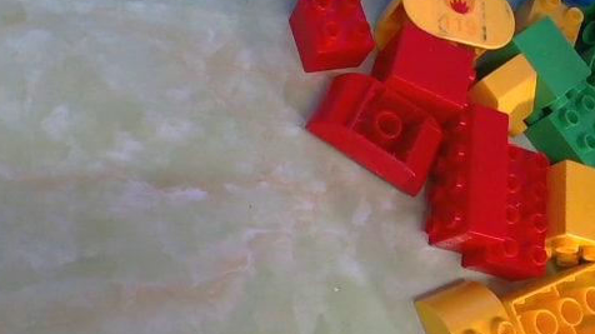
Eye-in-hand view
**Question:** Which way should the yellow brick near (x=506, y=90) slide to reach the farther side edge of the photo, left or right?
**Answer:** left

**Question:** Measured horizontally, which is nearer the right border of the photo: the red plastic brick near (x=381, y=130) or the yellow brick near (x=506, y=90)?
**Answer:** the yellow brick

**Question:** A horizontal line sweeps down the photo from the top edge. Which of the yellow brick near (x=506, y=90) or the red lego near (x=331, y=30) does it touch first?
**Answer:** the red lego

